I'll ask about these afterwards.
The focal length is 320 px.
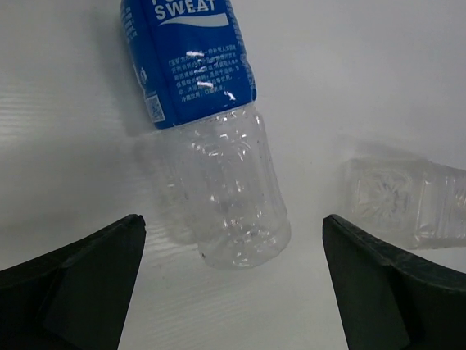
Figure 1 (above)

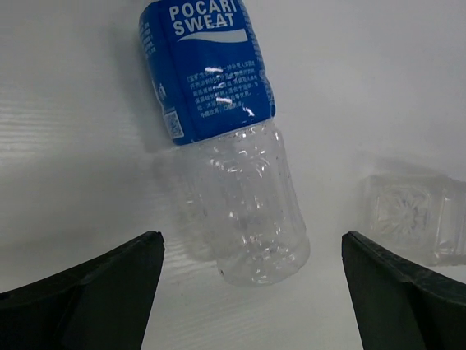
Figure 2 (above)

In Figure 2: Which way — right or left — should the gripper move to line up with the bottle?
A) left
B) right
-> B
